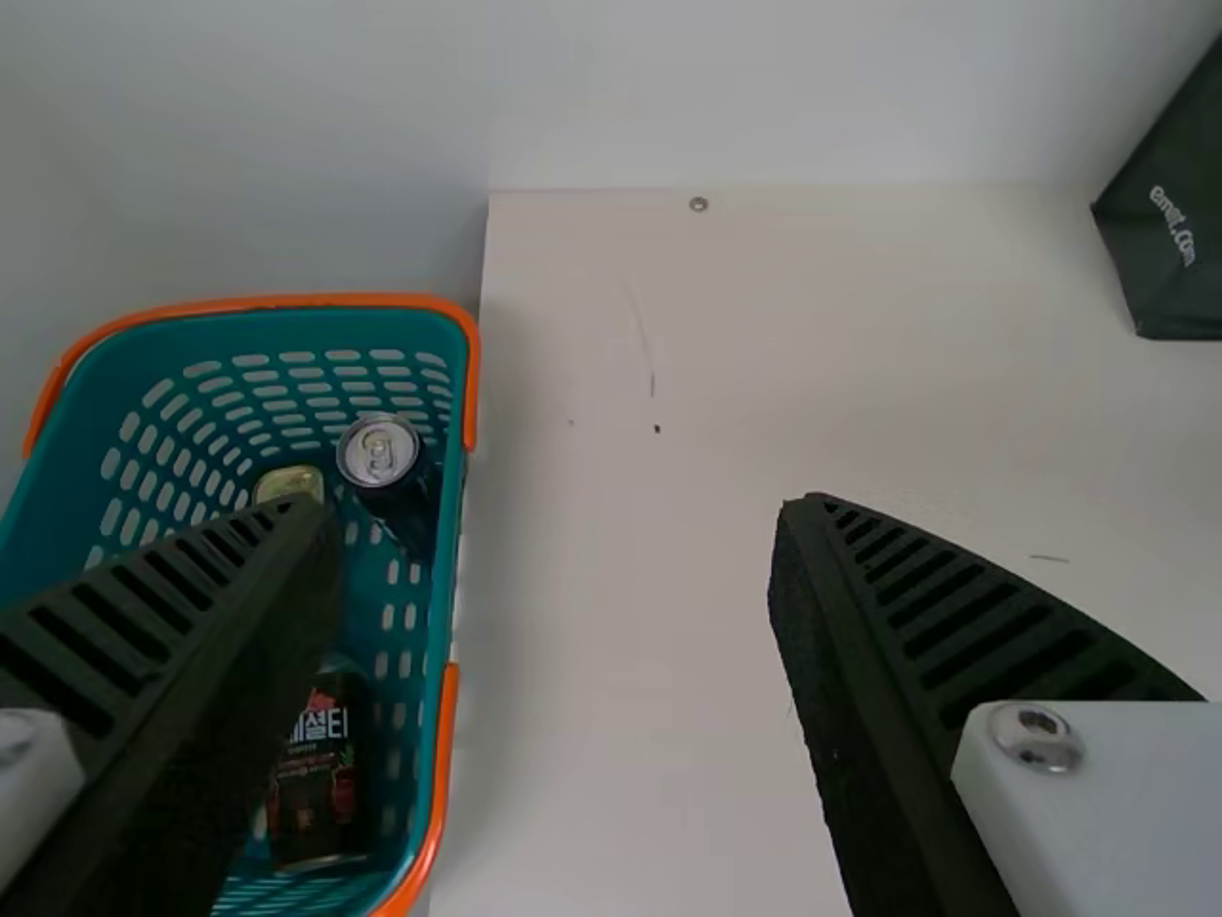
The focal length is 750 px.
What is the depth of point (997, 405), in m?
0.51
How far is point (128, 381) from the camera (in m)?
0.50
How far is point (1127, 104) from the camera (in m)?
0.55
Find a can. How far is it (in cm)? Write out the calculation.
Pixel: (384, 459)
Endpoints: (366, 509), (432, 463)
Size in the image = sqrt((432 - 366)**2 + (509 - 463)**2) = 80 px
Real size ~ 5.4 cm
Distance from the camera = focal length * real size / size in the image = 750 * 5.4 / 80 = 50.6 cm
